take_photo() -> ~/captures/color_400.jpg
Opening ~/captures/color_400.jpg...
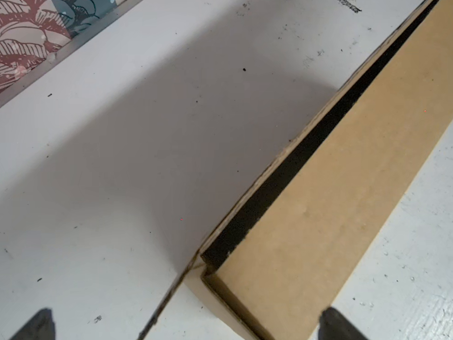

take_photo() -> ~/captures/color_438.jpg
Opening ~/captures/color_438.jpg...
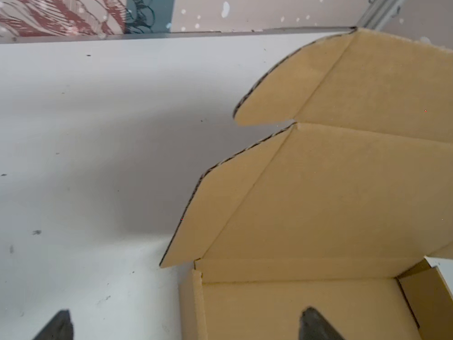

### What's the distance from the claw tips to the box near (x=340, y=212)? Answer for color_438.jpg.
The fingertips are 7.1 in from the box near (x=340, y=212).

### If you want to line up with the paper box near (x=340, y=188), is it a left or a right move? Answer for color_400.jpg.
Right.

